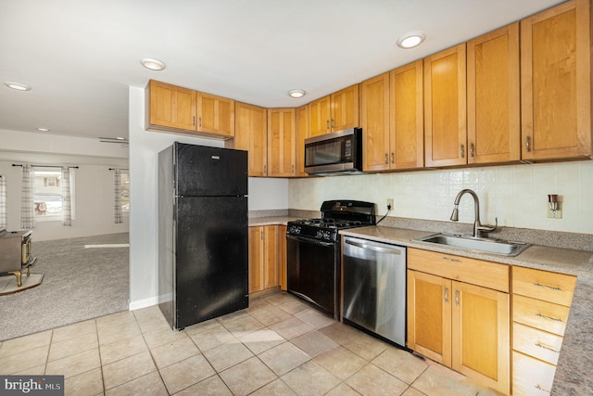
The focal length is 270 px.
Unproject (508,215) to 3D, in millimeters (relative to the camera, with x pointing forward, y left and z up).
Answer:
(2041, -1622, -135)

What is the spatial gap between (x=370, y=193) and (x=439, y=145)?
98cm

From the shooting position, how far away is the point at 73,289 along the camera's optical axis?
339cm

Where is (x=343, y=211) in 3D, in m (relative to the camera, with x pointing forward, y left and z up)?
(3.13, -0.55, -0.16)

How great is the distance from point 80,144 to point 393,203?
6273 millimetres

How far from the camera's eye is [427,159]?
2.19 metres

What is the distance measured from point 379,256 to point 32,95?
13.9ft

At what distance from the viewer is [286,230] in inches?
122

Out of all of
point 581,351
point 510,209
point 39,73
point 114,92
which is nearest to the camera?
point 581,351

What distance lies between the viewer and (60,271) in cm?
419

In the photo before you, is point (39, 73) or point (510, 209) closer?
point (510, 209)

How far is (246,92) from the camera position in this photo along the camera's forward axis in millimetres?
2939

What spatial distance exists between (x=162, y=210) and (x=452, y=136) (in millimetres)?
2722

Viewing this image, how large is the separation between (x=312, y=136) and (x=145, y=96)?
1.86 metres

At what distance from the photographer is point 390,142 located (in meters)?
2.42

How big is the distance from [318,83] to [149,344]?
2815 mm

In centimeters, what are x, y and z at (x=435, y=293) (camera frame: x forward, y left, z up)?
(186, -97, -67)

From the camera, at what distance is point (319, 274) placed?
8.83ft

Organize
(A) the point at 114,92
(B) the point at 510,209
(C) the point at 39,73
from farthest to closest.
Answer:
(A) the point at 114,92 > (C) the point at 39,73 > (B) the point at 510,209

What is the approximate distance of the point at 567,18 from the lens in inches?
61.1

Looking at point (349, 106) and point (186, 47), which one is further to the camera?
point (349, 106)

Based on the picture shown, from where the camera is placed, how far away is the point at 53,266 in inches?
175

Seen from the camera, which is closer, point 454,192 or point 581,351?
point 581,351
